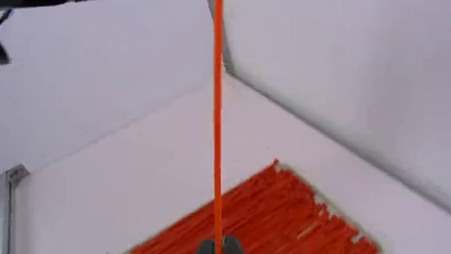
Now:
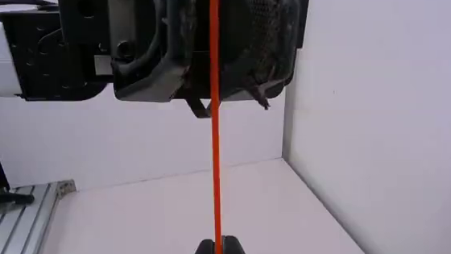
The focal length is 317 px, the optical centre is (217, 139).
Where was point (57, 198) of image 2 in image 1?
[11, 188]
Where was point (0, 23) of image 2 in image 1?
moved
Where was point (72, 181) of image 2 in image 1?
[22, 166]
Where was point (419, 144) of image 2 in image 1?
[343, 6]
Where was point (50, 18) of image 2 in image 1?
moved
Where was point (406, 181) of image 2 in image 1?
[340, 49]
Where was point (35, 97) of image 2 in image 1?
moved
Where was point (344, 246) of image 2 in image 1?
[303, 134]
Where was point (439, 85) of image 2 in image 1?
out of view
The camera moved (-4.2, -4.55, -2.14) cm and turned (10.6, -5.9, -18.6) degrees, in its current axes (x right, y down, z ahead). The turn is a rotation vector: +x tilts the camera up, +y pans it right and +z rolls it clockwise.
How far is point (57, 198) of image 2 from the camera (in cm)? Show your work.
In image 1: (11, 188)
Lens distortion: small
Corrected for the turn = (11, 188) rotated by (-10.6, 5.9, 18.6) degrees = (36, 182)
Parallax in x = 36 − 57 = -21 px
Pixels from centre = 36 − 217 = -181 px
Depth = (focal length × move right − pixels from centre × move ahead) / parallax = (317 × (-4.2) − (-181) × (-2.14)) / (-21) = (-1331.4 − 387.34) / (-21) = -1718.74 / (-21) = 81.8 cm
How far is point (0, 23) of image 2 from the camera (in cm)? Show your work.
In image 1: it moved, so can't triangulate
Depth by eye ≈ 18.7 cm
